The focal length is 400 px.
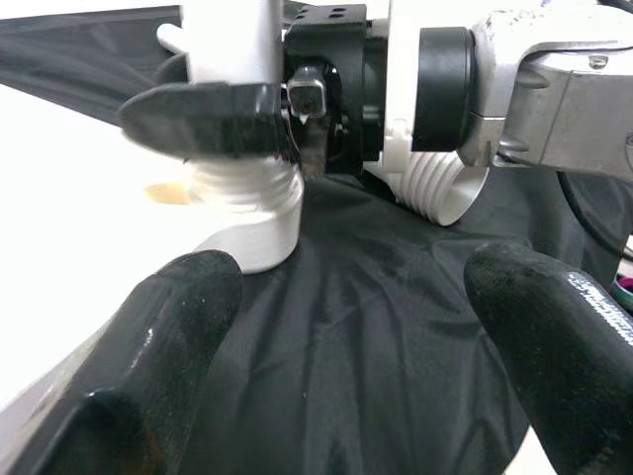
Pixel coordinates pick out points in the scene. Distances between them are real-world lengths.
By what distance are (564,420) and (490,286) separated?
0.030m

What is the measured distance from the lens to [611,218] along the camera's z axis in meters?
0.241

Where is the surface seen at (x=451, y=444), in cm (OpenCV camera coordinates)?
(4.3, 6.9, 13.1)

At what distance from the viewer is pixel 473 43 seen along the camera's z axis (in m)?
0.126

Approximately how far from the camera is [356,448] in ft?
0.414

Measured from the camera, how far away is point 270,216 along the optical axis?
15.7 centimetres

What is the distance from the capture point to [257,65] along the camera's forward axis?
11.9 centimetres

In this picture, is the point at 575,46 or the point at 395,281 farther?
the point at 395,281

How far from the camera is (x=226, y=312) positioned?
0.294 ft

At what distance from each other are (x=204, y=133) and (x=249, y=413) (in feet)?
0.287

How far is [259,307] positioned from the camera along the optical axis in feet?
0.525

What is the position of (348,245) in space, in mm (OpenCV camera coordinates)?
(13, 5, 193)

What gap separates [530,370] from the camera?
0.238 feet

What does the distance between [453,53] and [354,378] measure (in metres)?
0.112

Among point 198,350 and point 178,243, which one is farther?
point 178,243

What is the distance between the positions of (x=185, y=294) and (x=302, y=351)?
0.272 feet

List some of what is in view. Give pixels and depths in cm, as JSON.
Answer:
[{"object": "corner socket", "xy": [253, 242], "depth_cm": 16.1}]

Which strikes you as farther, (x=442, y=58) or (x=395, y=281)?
(x=395, y=281)
